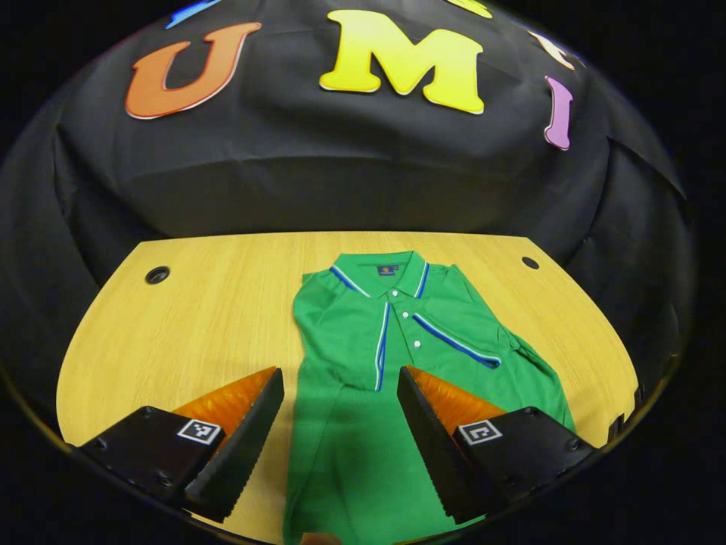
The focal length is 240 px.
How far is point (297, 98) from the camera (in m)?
0.31
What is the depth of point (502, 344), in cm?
26.2
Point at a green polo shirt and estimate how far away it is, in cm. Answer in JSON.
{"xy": [394, 312], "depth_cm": 32.2}
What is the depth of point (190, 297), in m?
0.32
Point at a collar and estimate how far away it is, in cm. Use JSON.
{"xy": [411, 282], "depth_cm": 37.5}
